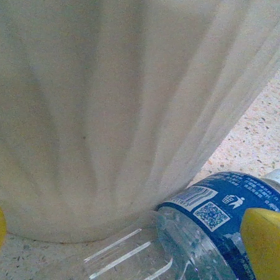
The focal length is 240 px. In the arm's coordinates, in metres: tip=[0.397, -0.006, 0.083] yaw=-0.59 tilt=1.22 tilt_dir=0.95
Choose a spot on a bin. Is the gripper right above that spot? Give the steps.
Bin: pixel (76, 107)
Spot straight below the gripper: (112, 266)
Offset right in the picture: about -0.016 m
Offset up in the picture: about 0.002 m
Picture right, in the arm's axes = (cos(yaw), sin(yaw)) = (cos(-0.59), sin(-0.59)) = (0.831, -0.556)
Picture up, in the arm's axes = (-sin(yaw), cos(yaw)) = (0.556, 0.831)
Move = offset right * picture right + offset up * picture up = -0.016 * (0.831, -0.556) + 0.002 * (0.556, 0.831) = (-0.012, 0.011) m
Target = tip + move = (0.397, -0.006) + (-0.012, 0.011) = (0.385, 0.005) m
Distance to move = sqrt((-0.012)^2 + 0.011^2) = 0.016 m
Lined up (within 0.02 m)? 0.016 < 0.02, so yes
